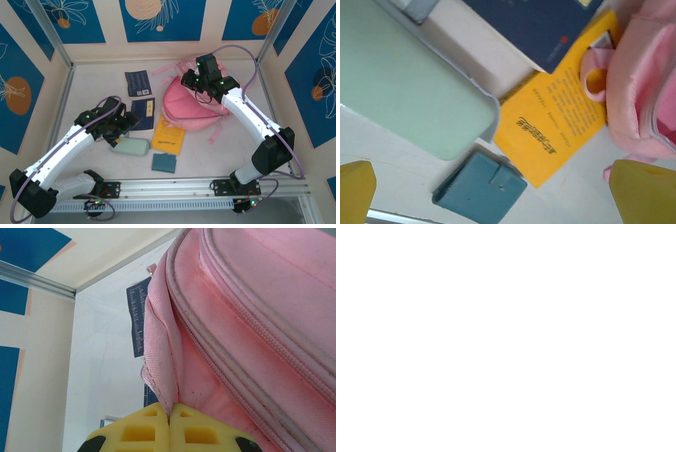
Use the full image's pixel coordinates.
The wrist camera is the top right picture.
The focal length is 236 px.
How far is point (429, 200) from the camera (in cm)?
27.8
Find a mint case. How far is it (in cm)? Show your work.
Location: (385, 72)
Edges: (366, 117), (417, 28)
Apparent span = sqrt((417 - 366)^2 + (117 - 28)^2) = 103 px
True span ≈ 7.7 cm
Depth = focal length * true span / apparent span = 236 * 7.7 / 103 = 17.6 cm
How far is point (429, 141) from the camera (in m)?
0.204
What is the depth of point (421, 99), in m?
0.185
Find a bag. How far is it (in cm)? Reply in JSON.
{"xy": [648, 77], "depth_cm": 23.7}
